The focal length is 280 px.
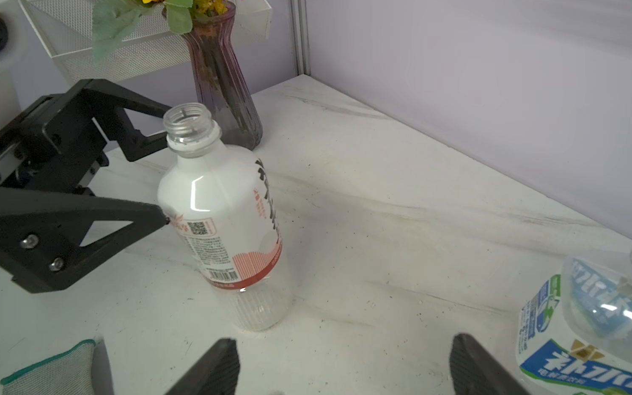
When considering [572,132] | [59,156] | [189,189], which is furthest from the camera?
[572,132]

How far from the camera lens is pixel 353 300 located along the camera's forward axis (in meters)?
0.330

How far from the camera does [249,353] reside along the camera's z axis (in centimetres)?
30.4

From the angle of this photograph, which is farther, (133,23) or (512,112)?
(512,112)

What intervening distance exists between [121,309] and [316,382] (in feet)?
0.779

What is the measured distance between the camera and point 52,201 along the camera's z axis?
0.165 m

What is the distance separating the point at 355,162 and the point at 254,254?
31.0cm

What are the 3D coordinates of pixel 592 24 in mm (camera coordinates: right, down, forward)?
(332, -193, 305)

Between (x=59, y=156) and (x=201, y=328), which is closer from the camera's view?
(x=59, y=156)

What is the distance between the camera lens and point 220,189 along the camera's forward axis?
0.629ft

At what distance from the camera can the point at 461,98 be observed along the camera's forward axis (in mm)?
475

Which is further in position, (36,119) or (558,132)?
(558,132)

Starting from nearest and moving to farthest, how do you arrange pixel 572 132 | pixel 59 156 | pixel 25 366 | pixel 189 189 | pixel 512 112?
pixel 189 189
pixel 59 156
pixel 25 366
pixel 572 132
pixel 512 112

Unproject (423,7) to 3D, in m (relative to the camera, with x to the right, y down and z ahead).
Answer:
(0.183, -0.300, 0.459)

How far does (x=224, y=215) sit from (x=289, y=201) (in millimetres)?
254

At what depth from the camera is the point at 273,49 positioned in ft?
2.340

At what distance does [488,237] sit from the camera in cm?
36.8

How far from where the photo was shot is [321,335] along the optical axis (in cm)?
30.8

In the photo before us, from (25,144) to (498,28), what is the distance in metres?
0.526

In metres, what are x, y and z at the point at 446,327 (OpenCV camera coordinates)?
(0.143, 0.131, 0.300)

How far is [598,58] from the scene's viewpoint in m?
0.315

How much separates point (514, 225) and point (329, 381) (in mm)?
312

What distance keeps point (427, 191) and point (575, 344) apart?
0.291 meters
